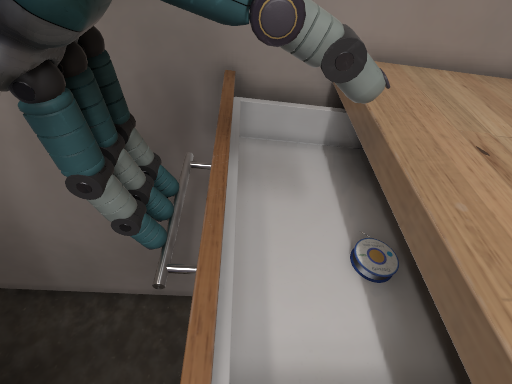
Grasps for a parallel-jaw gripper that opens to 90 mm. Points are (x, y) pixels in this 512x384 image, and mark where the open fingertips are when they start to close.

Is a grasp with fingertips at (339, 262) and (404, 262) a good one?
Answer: Yes

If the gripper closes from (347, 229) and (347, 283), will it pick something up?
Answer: No

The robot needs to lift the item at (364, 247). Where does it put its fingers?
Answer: [[346, 243], [400, 282]]

